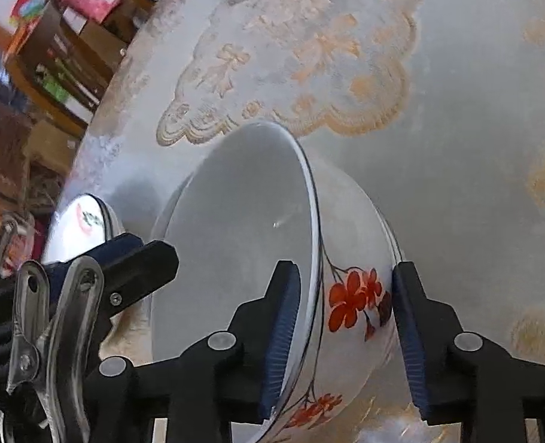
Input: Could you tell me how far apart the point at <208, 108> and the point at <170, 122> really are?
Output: approx. 6.4 centimetres
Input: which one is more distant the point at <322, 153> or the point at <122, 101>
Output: the point at <122, 101>
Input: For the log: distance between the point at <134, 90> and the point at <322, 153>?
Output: approx. 38.0 centimetres
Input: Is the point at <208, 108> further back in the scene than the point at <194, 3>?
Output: no
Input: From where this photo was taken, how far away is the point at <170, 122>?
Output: approx. 41.4 centimetres
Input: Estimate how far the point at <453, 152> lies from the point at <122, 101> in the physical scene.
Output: approx. 49.3 centimetres
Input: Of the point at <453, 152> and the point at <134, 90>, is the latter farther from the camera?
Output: yes
